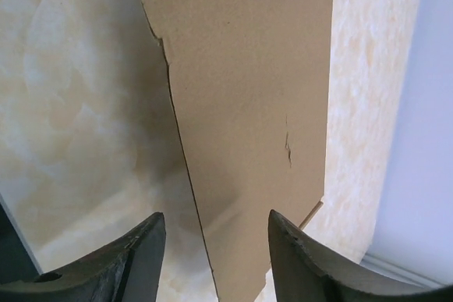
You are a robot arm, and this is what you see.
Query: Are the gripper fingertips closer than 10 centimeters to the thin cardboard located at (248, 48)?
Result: Yes
